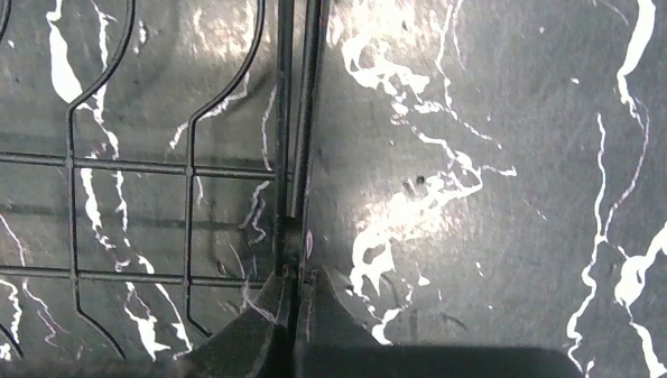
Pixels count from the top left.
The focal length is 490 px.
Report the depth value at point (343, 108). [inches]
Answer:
The depth is 6.7 in.
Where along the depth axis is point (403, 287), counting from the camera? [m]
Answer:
About 0.189 m from the camera.
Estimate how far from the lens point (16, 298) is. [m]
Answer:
Looks like 0.181 m.
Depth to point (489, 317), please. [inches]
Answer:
I'd estimate 7.7 in.
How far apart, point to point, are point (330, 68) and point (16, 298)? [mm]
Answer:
They're about 146 mm apart.
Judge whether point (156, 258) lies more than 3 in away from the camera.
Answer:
Yep.
